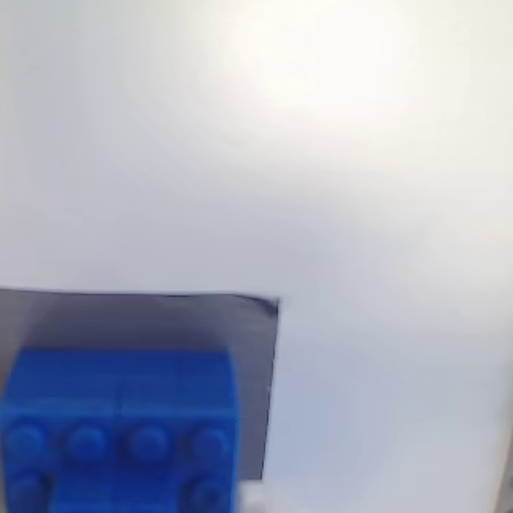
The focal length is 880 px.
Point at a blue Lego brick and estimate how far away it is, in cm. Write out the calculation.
Position in the image: (118, 439)
Edges: (3, 472), (233, 475)
Size in pixels = √((233 - 3)² + (475 - 472)²) = 230 px
True size ≈ 3.2 cm
Depth = focal length × true size / size in pixels = 880 × 3.2 / 230 = 12.2 cm
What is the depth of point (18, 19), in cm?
11.1
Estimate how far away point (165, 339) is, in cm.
13.1
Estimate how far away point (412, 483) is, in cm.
14.2
